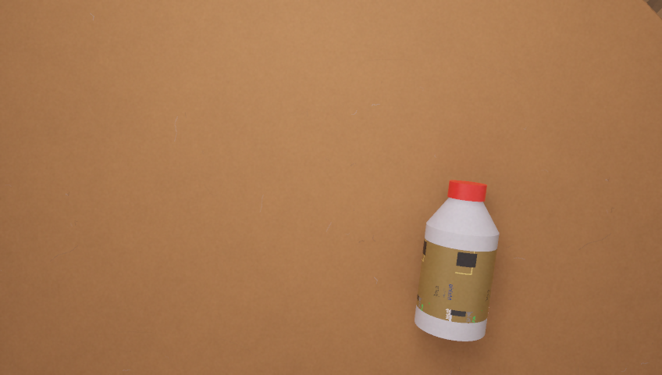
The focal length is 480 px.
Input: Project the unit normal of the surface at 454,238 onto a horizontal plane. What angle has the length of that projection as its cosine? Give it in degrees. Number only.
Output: 66
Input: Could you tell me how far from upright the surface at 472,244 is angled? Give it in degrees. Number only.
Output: 86
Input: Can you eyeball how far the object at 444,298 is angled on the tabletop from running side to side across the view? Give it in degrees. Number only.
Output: 85
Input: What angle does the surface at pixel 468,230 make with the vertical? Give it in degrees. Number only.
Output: 56
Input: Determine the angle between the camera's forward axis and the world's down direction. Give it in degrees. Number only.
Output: 7
